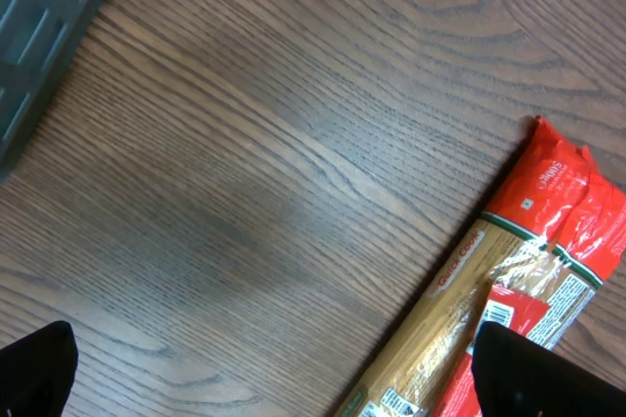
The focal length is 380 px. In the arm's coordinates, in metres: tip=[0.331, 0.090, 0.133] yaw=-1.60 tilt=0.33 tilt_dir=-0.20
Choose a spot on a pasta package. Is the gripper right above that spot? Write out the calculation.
Pasta package: at (552, 232)
Spot straight below the gripper: (255, 233)
Offset right in the picture ~ 0.166 m
Offset up in the picture ~ 0.007 m
Picture right, in the arm's axes = (cos(yaw), sin(yaw)) = (cos(-1.60), sin(-1.60)) = (-0.029, -1.000)
Picture up, in the arm's axes = (-sin(yaw), cos(yaw)) = (1.000, -0.029)
Move = offset right * picture right + offset up * picture up = 0.166 * (-0.029, -1.000) + 0.007 * (1.000, -0.029) = (0.002, -0.166) m
New position = tip + move = (0.331, 0.090) + (0.002, -0.166) = (0.333, -0.076) m
Length of the move = sqrt(0.002**2 + (-0.166)**2) = 0.166 m
Lined up (within 0.02 m)? 0.166 >= 0.02, so no
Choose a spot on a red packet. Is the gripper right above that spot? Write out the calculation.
Red packet: at (514, 308)
Spot straight below the gripper: (255, 233)
Offset right in the picture ~ 0.143 m
Offset up in the picture ~ -0.036 m
Picture right, in the arm's axes = (cos(yaw), sin(yaw)) = (cos(-1.60), sin(-1.60)) = (-0.029, -1.000)
Picture up, in the arm's axes = (-sin(yaw), cos(yaw)) = (1.000, -0.029)
Move = offset right * picture right + offset up * picture up = 0.143 * (-0.029, -1.000) + (-0.036) * (1.000, -0.029) = (-0.040, -0.142) m
New position = tip + move = (0.331, 0.090) + (-0.040, -0.142) = (0.291, -0.052) m
Length of the move = sqrt((-0.040)**2 + (-0.142)**2) = 0.148 m
Lined up (within 0.02 m)? 0.148 >= 0.02, so no
